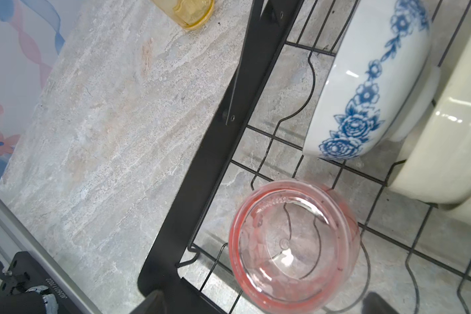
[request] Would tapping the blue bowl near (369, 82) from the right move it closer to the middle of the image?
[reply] yes
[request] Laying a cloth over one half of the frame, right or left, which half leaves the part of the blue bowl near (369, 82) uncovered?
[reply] left
